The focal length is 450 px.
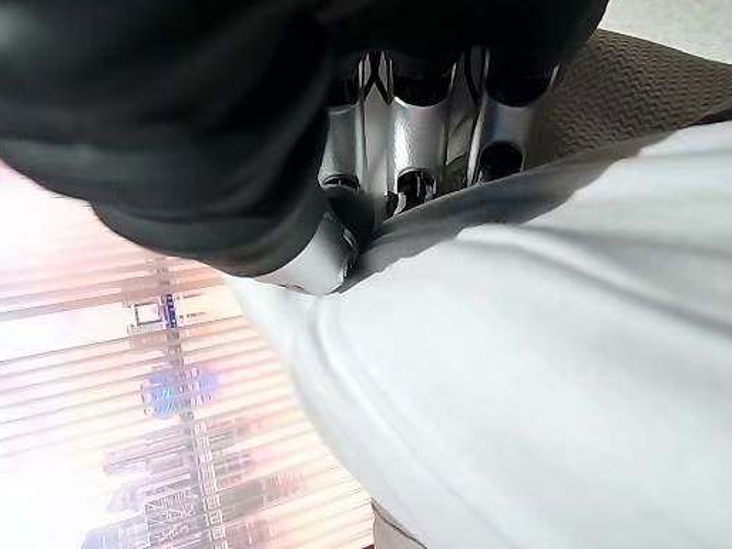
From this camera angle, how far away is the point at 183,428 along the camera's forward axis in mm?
898

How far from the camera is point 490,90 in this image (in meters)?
0.107

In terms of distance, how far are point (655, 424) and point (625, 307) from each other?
0.025 metres

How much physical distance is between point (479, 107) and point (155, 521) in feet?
3.191

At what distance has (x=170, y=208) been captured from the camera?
0.065 metres

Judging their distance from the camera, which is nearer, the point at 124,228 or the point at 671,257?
the point at 124,228

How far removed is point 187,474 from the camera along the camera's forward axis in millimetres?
866

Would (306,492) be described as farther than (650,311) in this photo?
Yes

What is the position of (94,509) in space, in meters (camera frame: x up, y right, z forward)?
(-0.440, -0.508, 0.794)

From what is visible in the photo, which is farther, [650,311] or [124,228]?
[650,311]

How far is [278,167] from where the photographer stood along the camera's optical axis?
7.0cm

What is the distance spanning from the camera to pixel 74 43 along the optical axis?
1.79 inches

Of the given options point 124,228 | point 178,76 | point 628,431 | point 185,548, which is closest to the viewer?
point 178,76

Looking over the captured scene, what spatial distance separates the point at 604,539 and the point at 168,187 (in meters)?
0.114

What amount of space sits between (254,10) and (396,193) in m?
0.072

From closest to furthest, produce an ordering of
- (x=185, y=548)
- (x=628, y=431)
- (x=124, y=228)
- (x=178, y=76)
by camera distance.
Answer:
(x=178, y=76), (x=124, y=228), (x=628, y=431), (x=185, y=548)

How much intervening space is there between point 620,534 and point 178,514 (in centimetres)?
94.3

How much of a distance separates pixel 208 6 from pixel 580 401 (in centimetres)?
9.9

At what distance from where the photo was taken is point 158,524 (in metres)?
0.817

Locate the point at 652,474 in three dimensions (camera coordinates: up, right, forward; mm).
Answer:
(-41, 59, 92)

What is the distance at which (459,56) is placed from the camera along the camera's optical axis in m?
0.100

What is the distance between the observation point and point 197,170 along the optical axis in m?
0.061

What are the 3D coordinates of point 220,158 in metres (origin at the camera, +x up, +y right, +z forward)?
(0.015, -0.020, 0.062)
